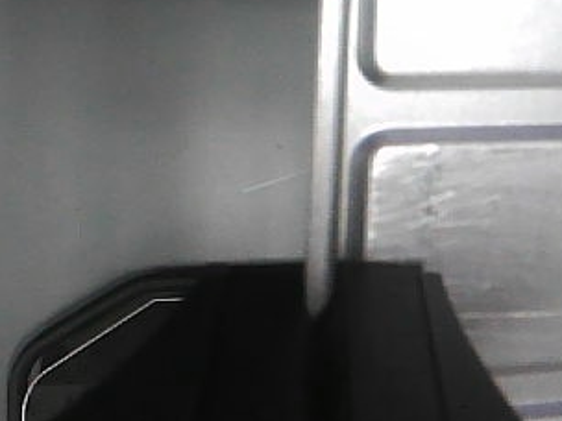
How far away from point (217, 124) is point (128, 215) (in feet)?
0.445

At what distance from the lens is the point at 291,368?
0.098 metres

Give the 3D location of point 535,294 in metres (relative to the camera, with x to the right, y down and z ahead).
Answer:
(0.040, 0.013, 0.143)

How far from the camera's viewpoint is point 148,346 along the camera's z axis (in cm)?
9.7

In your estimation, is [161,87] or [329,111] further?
[161,87]

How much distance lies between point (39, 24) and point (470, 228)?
0.825 metres

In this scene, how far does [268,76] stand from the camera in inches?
39.06

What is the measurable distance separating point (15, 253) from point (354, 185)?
906 mm

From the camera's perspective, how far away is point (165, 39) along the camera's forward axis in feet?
3.051

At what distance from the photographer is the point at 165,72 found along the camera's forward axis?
934mm

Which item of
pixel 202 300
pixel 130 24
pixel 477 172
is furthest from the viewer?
pixel 130 24

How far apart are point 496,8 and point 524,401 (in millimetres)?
67

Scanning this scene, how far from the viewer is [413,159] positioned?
0.132 m

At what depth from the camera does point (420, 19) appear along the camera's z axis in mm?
125

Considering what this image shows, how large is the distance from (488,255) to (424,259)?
1.0 cm

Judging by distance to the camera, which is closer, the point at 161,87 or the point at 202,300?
the point at 202,300

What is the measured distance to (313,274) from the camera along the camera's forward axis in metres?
0.115

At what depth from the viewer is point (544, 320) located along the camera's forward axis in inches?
5.72

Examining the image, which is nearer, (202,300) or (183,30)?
(202,300)

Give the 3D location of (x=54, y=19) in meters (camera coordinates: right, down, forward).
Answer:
(-0.223, -0.189, 0.896)

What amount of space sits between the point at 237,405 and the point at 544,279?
0.224 feet

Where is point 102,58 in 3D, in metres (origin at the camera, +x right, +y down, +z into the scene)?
(-0.178, -0.153, 0.910)

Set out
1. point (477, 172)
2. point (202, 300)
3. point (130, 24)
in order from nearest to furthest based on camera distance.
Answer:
point (202, 300) < point (477, 172) < point (130, 24)
